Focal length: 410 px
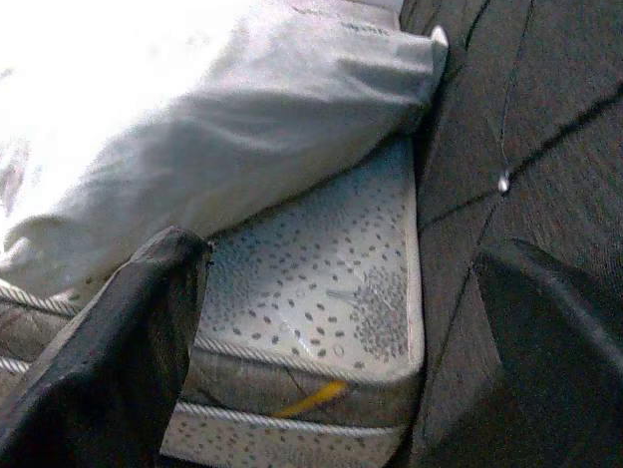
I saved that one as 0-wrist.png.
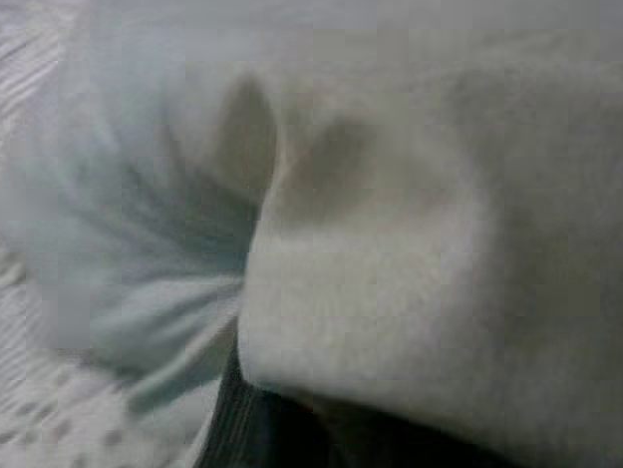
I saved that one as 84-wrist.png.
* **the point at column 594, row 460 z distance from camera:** 6.5 cm.
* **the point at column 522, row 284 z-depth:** 7.2 cm.
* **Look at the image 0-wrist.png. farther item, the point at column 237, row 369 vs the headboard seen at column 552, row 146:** The point at column 237, row 369.
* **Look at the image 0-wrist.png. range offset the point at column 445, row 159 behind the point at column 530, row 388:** 36.2 cm.
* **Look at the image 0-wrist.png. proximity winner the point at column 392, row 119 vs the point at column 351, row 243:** The point at column 351, row 243.
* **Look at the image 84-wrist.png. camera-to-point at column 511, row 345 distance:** 6.8 cm.
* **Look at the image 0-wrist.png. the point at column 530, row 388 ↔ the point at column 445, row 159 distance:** 39.4 cm.
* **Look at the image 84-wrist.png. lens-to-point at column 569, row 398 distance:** 6.7 cm.
